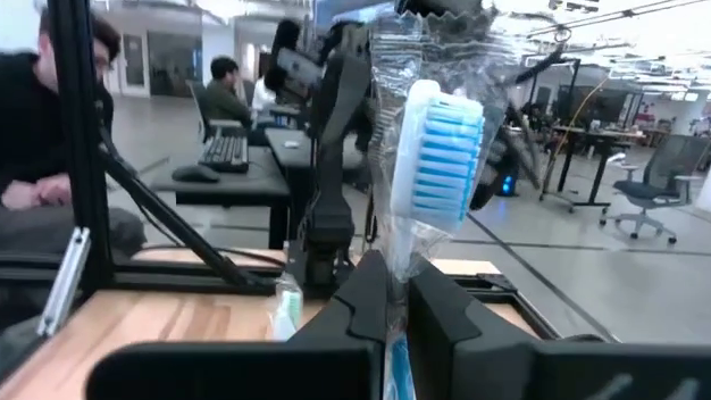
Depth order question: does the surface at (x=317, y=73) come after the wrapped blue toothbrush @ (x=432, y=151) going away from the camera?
Yes
